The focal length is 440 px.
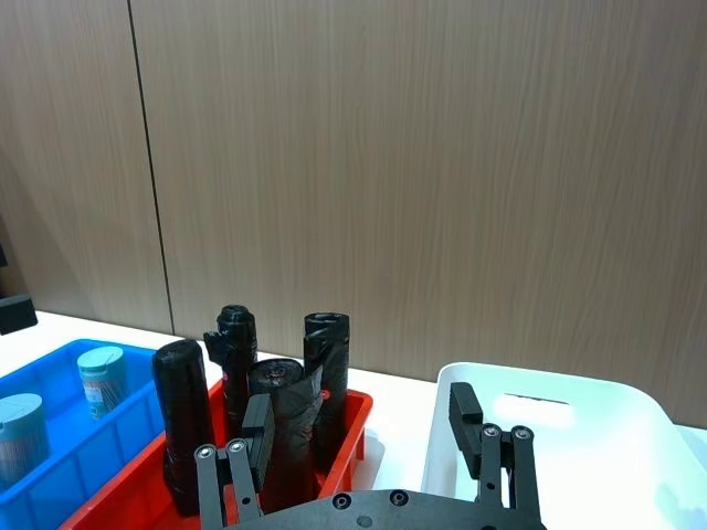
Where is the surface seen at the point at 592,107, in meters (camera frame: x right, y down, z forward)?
(0.262, -0.172, 0.468)

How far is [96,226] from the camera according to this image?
738 mm

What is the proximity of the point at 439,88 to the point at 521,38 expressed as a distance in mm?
100

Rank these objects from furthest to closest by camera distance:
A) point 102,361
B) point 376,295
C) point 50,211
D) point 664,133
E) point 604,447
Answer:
point 50,211 → point 376,295 → point 102,361 → point 664,133 → point 604,447

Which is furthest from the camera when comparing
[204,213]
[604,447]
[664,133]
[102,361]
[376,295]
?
[204,213]

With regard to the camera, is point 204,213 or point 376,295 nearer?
point 376,295

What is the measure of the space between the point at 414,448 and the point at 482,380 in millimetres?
123

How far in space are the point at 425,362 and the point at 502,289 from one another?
0.504ft

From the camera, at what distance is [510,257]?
54.3 cm

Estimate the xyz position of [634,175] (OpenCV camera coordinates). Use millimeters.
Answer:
(311, -100, 474)

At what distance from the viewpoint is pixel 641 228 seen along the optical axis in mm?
487

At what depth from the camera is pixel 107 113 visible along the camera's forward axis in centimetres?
66.4

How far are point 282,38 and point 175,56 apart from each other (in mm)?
168

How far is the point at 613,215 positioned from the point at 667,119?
109mm

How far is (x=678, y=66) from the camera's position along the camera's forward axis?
0.434 metres

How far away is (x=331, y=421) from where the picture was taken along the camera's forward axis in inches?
17.35

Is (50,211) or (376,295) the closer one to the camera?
(376,295)

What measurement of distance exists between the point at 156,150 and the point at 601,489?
711 millimetres

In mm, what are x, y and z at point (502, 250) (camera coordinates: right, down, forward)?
(189, -20, 544)

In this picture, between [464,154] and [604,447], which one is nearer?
[604,447]

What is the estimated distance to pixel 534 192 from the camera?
512 millimetres

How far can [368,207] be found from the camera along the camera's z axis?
582mm

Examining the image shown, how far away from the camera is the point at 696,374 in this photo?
1.689 feet
